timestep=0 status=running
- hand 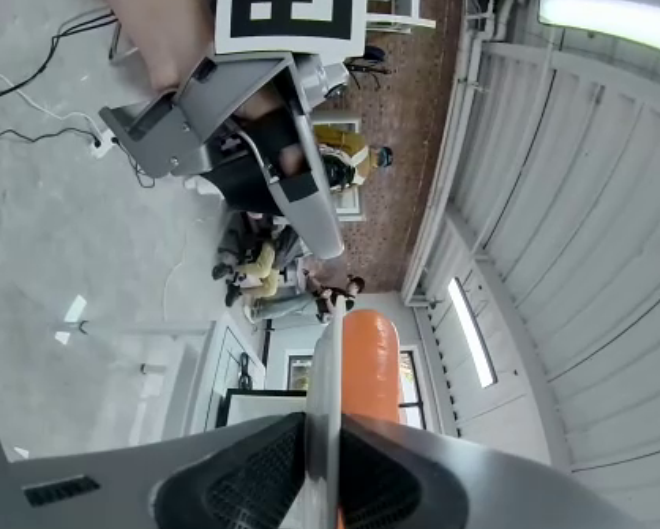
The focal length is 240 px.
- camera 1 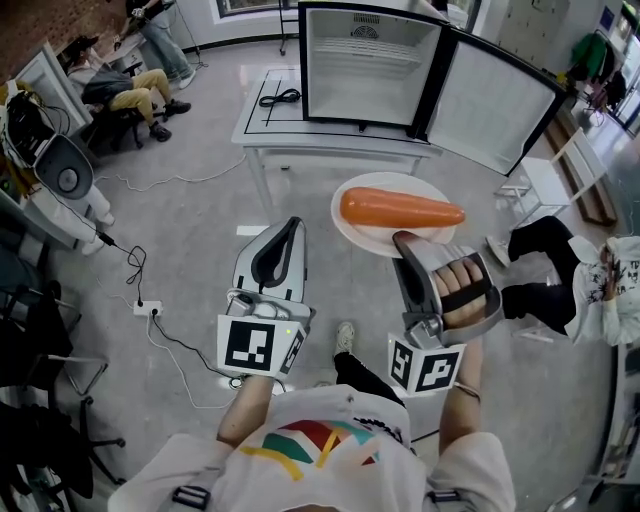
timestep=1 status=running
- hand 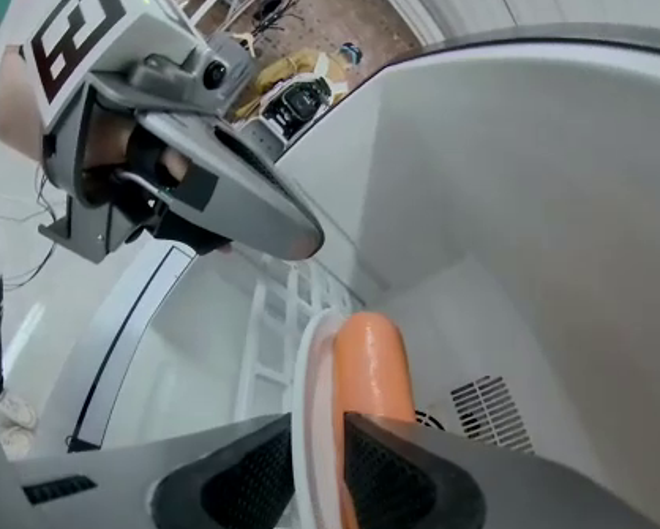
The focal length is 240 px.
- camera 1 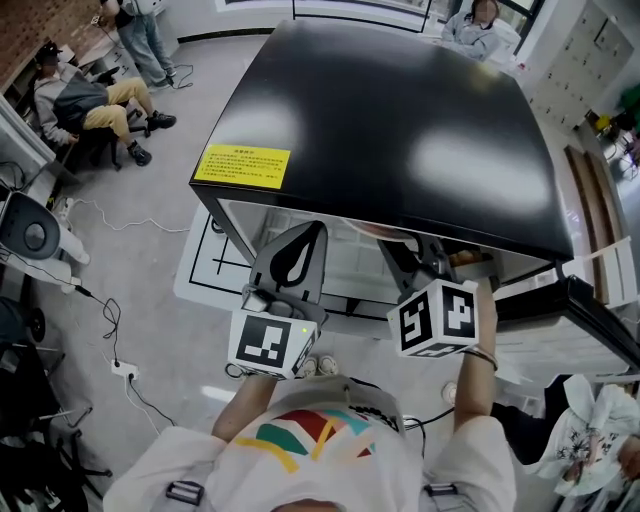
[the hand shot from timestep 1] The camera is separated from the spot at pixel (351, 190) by 0.21 meters.
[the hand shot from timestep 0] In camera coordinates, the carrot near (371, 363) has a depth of 0.12 meters.
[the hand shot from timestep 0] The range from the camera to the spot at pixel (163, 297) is 1.46 meters.
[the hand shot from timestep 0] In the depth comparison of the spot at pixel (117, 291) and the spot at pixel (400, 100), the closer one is the spot at pixel (117, 291).
